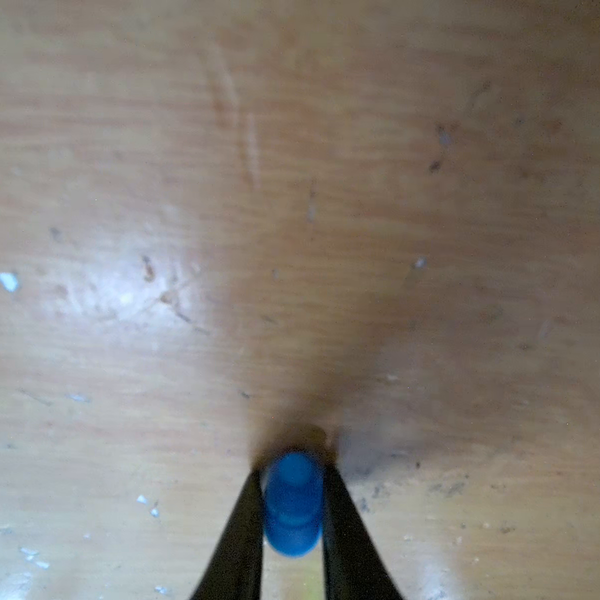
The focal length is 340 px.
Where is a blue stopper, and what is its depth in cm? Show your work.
Location: (294, 476)
Endpoints: (264, 504), (322, 504)
Size in pixels = 322 − 264 = 58 px
Actual size ≈ 1.3 cm
Depth = focal length × actual size ÷ size in pixels = 340 × 1.3 ÷ 58 = 7.6 cm
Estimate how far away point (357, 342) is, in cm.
6.5
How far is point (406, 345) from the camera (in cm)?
6.5
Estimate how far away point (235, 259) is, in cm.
5.6
